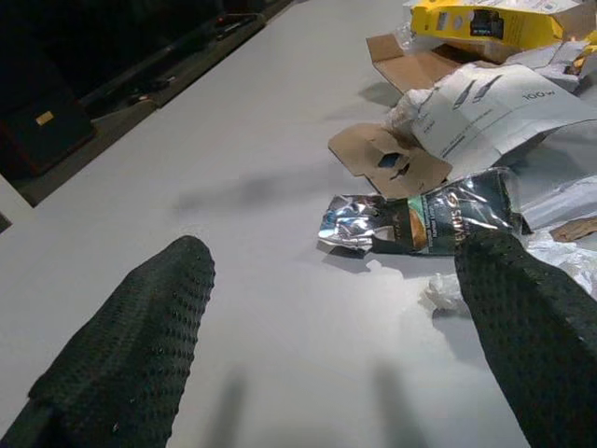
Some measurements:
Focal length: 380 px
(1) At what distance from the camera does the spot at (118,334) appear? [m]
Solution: 0.061
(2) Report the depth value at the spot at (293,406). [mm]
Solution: 195
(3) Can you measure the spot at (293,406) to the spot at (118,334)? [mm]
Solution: 156
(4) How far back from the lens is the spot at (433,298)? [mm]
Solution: 215
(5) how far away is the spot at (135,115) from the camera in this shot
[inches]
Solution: 44.3
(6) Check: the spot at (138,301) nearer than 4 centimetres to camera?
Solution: No.
